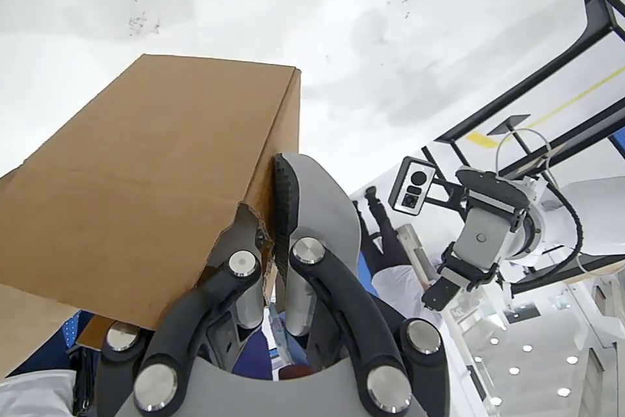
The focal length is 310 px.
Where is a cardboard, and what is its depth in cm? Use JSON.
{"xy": [108, 222], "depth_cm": 9.1}
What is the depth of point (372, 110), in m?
0.466
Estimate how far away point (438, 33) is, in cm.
36.3
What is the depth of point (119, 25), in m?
0.240
